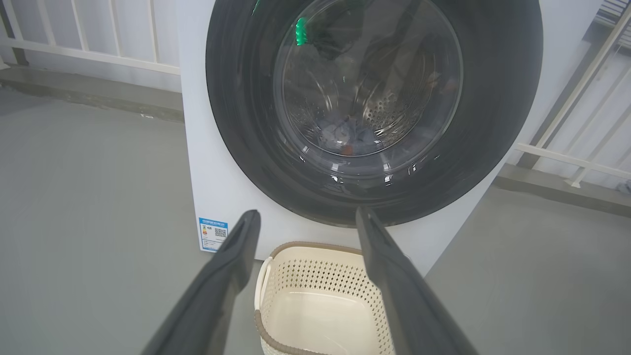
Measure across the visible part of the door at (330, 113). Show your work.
Physical span ≈ 46.2 cm
Edges: (213, 113), (527, 113)
Apparent span = 527 - 213 = 314 px
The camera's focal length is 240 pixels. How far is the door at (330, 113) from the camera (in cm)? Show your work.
Depth = focal length * physical span / apparent span = 240 * 46.2 / 314 = 35.3 cm
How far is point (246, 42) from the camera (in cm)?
33.0
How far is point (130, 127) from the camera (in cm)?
101.5
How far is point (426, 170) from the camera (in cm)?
41.3
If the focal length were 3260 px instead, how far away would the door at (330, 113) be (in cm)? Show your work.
Depth = focal length * physical span / apparent span = 3260 * 46.2 / 314 = 479.7 cm
